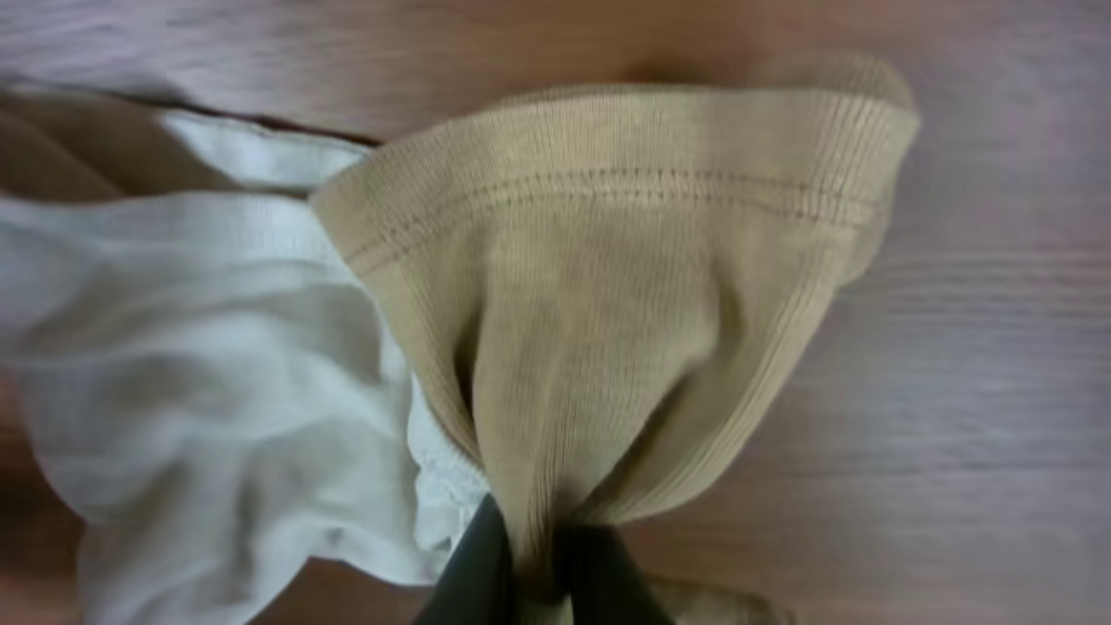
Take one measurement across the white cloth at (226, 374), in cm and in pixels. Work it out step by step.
Real size: about 12.5 cm
Edge pixels: (139, 107), (293, 575)
Apparent size = sqrt((293 - 139)^2 + (575 - 107)^2) = 493 px
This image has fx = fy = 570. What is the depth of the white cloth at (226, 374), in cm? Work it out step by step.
Distance from the camera = focal length * real size / apparent size = 570 * 12.5 / 493 = 14.5 cm
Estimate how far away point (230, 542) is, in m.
0.149
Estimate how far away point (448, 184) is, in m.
0.117
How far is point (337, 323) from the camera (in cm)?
13.0
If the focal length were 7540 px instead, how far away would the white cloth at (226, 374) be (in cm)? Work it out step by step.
Distance from the camera = focal length * real size / apparent size = 7540 * 12.5 / 493 = 191.2 cm
